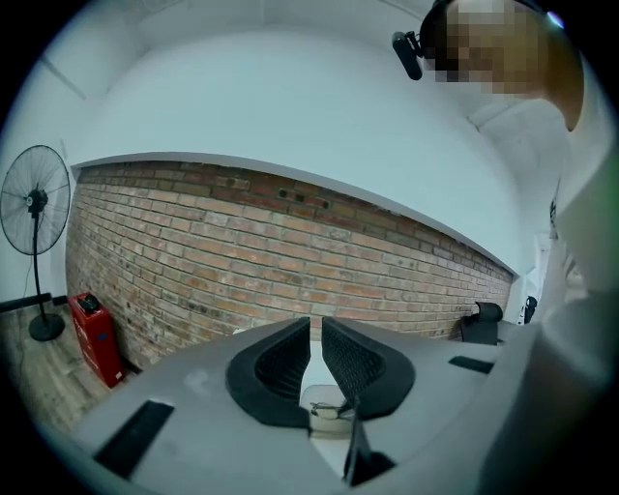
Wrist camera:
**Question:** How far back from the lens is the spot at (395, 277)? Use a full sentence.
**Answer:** The spot at (395, 277) lies at roughly 67 cm from the camera.

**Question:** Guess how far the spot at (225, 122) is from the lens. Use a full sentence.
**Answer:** From the look of it, the spot at (225, 122) is 43 cm from the camera.

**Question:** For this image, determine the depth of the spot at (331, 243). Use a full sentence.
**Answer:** The spot at (331, 243) appears at a camera distance of 63 cm.

